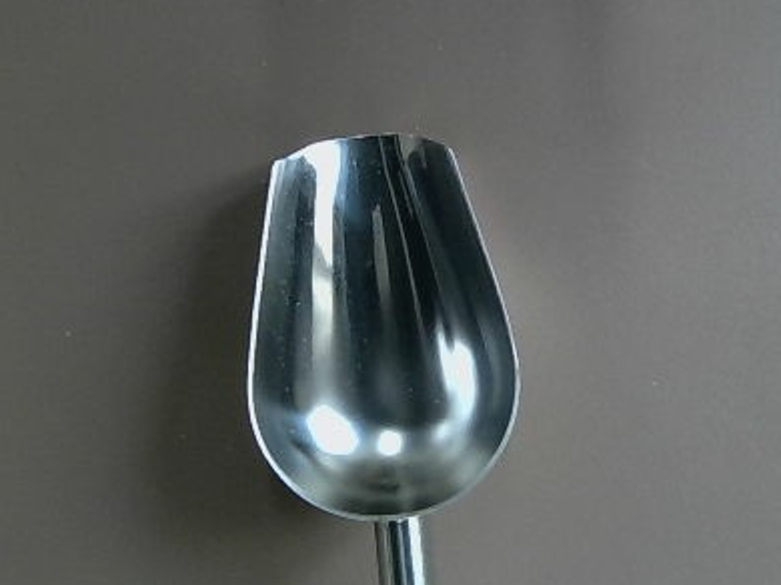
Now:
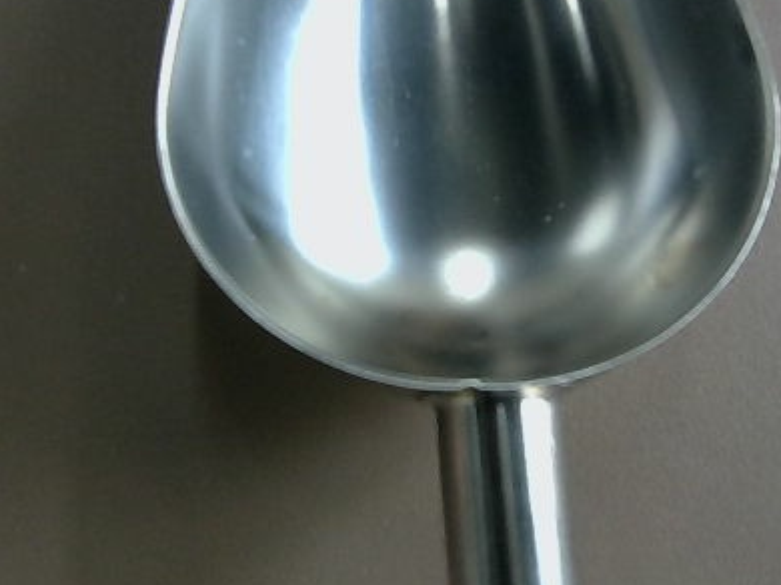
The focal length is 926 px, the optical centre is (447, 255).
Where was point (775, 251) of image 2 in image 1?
[553, 408]
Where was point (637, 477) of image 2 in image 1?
[483, 523]
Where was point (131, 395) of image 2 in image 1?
[238, 493]
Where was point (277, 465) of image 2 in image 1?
[309, 523]
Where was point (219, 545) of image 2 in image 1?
[285, 561]
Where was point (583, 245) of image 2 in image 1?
[438, 434]
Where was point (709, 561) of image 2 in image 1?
[519, 562]
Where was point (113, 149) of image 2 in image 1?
[220, 373]
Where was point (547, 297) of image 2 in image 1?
[419, 466]
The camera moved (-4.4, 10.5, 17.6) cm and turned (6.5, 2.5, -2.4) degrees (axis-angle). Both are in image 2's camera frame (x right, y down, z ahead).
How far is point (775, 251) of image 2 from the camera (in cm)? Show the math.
Same point in image 1: (553, 408)
Lens distortion: small
With the camera's turn undone = (553, 408) rotated by (-6.5, -2.5, 2.4) degrees = (506, 521)
Disparity in y = 521 - 251 = 270 px
Pixels from centre = 521 - 255 = 266 px
Depth = (focal length × move down - pixels from centre × move ahead) / disparity = (926 × 10.5 - 266 × 17.6) / 270 = (9723 - 4681.6) / 270 = 5041.4 / 270 = 18.7 cm
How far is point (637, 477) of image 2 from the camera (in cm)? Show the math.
Same point in image 1: (483, 523)
Lens distortion: small
With the camera's turn undone = (483, 523) rotated by (-6.5, -2.5, 2.4) degrees = (429, 642)
Disparity in x = 429 - 637 = -208 px
Pixels from centre = 429 - 447 = -18 px
Depth = (focal length × move right - pixels from centre × move ahead) / disparity = (926 × (-4.4) - (-18) × 17.6) / (-208) = (-4074.4 - (-316.8)) / (-208) = -3757.6 / (-208) = 18.1 cm
